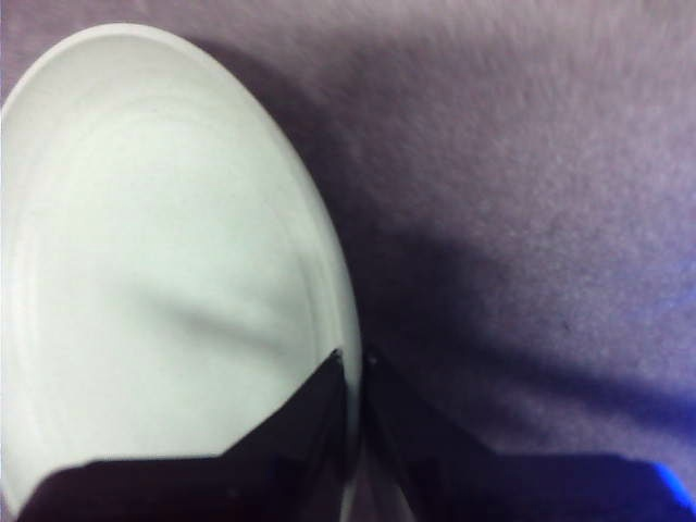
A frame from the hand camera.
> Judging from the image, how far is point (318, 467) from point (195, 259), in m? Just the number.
0.106
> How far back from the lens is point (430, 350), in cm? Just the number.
14.2
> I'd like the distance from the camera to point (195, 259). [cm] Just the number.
16.9
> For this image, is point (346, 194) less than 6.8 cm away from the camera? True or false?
False
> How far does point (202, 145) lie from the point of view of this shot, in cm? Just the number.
16.2
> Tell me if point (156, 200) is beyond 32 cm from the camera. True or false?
False
